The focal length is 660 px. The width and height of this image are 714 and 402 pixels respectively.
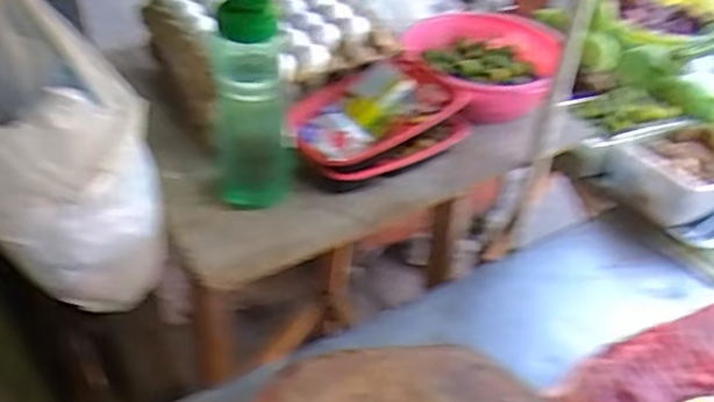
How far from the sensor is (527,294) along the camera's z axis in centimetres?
89.2

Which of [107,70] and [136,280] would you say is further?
[136,280]

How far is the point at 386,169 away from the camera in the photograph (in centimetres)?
81.2

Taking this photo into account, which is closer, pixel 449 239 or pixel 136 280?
pixel 136 280

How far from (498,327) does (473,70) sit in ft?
1.242

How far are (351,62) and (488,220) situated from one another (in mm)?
1079

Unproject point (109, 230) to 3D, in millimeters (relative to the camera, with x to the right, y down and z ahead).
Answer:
(-271, 33, 724)

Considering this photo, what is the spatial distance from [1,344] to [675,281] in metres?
1.130

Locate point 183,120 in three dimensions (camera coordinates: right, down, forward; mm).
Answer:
(-237, -110, 898)

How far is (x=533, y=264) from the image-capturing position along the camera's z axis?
924mm

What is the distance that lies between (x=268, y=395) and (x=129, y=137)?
301 mm

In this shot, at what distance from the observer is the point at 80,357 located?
1.116 m

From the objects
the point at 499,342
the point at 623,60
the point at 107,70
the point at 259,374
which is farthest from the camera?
the point at 623,60

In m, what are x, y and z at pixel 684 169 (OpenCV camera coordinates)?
(0.480, -0.047, 0.968)

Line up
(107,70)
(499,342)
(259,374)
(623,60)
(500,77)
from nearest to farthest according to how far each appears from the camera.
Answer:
1. (107,70)
2. (259,374)
3. (499,342)
4. (500,77)
5. (623,60)

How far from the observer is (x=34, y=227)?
68.1 cm

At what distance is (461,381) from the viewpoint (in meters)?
0.682

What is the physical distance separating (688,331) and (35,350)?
1063 millimetres

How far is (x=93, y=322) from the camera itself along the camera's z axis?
1076 millimetres

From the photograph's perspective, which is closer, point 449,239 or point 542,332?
point 542,332

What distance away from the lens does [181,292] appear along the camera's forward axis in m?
1.745

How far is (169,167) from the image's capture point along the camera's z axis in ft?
2.754

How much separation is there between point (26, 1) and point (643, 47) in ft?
3.471
